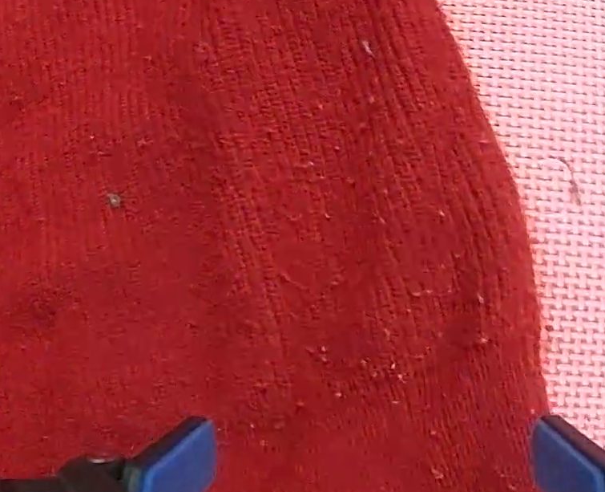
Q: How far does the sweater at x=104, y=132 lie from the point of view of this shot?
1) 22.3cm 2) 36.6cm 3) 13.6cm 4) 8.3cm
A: 1
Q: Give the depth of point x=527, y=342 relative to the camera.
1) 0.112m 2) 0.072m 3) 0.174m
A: 3
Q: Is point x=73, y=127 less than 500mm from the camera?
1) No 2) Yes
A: 2
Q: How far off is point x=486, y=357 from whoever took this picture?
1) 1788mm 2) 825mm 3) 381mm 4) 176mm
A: 4
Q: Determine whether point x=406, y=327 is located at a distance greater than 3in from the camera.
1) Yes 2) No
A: 1
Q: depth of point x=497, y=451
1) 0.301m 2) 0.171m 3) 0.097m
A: 2
